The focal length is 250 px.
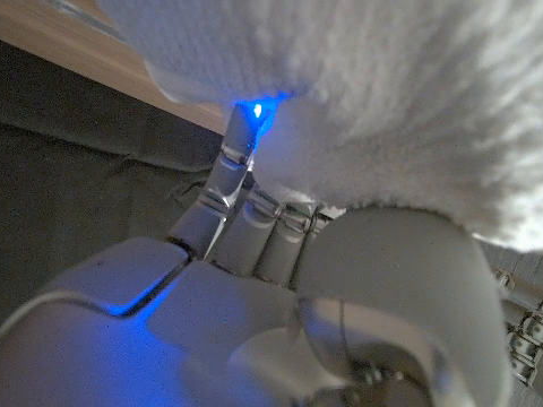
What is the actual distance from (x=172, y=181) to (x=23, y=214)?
0.611ft

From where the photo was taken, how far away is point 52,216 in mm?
364

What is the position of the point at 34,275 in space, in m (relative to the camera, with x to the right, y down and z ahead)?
(-0.321, 0.091, 0.360)

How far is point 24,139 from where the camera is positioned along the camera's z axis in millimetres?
345

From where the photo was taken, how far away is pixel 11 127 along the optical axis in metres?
0.337

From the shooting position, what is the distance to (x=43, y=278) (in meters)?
0.365

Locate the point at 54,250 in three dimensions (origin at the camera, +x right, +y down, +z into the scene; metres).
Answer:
(-0.300, 0.061, 0.367)

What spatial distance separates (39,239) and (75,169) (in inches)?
3.88

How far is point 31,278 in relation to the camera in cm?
35.9

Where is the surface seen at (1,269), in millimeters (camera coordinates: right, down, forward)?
(-348, 80, 345)

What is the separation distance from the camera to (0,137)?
0.335 metres

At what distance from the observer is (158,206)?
42.4 centimetres

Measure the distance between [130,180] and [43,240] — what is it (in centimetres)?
13.0

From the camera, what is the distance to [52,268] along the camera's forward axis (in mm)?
368

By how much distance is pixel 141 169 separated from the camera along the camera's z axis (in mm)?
408

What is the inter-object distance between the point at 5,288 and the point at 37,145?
179mm

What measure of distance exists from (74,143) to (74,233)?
0.385 feet
